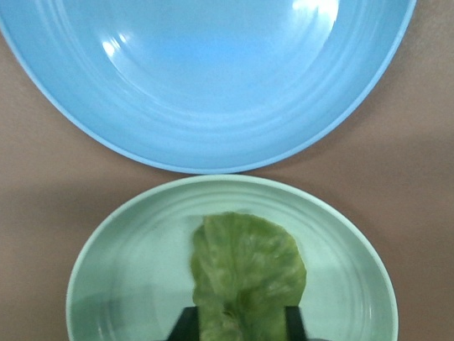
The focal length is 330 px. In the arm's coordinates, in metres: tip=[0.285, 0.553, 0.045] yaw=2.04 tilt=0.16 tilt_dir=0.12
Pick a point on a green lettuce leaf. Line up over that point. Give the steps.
Green lettuce leaf: pixel (245, 269)
Going straight down, the gripper lands at: (245, 300)
Gap right in the image ≈ 0.000 m
Gap up in the image ≈ 0.015 m
Image right, in the arm's axes = (cos(yaw), sin(yaw)) = (cos(2.04), sin(2.04)) = (-0.452, 0.892)
Image up, in the arm's axes = (-sin(yaw), cos(yaw)) = (-0.892, -0.452)
Move = gap right * image right + gap up * image up = 0.000 * (-0.452, 0.892) + 0.015 * (-0.892, -0.452) = (-0.013, -0.007) m
New position = tip + move = (0.285, 0.553) + (-0.013, -0.007) = (0.272, 0.546) m
Length of the move = sqrt((-0.013)^2 + (-0.007)^2) = 0.015 m
Already lined up (within 0.02 m)? 0.015 < 0.02, so yes
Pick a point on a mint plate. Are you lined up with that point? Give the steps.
Mint plate: pixel (345, 278)
Going straight down, the gripper lands at: (245, 300)
Gap right in the image ≈ 0.059 m
Gap up in the image ≈ 0.002 m
Image right, in the arm's axes = (cos(yaw), sin(yaw)) = (cos(2.04), sin(2.04)) = (-0.452, 0.892)
Image up, in the arm's axes = (-sin(yaw), cos(yaw)) = (-0.892, -0.452)
Move = gap right * image right + gap up * image up = 0.059 * (-0.452, 0.892) + 0.002 * (-0.892, -0.452) = (-0.028, 0.052) m
New position = tip + move = (0.285, 0.553) + (-0.028, 0.052) = (0.257, 0.605) m
Length of the move = sqrt((-0.028)^2 + 0.052^2) = 0.059 m
Lined up (within 0.02 m)? 0.059 >= 0.02, so no
